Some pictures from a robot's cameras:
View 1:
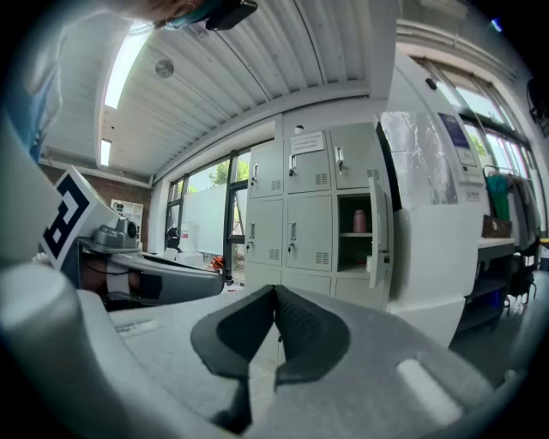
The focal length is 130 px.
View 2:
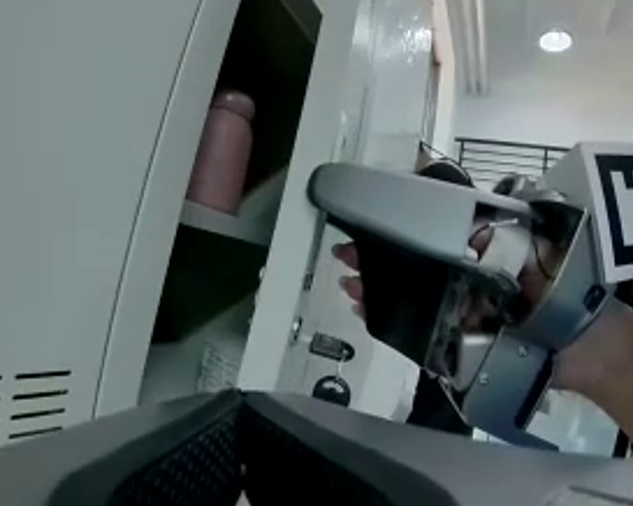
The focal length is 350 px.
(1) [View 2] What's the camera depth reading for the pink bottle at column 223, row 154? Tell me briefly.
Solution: Maybe 34.2 centimetres.
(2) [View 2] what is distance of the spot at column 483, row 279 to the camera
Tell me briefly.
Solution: 17.4 centimetres.
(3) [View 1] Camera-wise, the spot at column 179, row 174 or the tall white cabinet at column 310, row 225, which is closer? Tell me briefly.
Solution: The tall white cabinet at column 310, row 225 is closer to the camera.
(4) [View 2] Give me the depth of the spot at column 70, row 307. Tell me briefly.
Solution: Estimated at 14.1 centimetres.
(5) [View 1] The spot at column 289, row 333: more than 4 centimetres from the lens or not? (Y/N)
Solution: Y
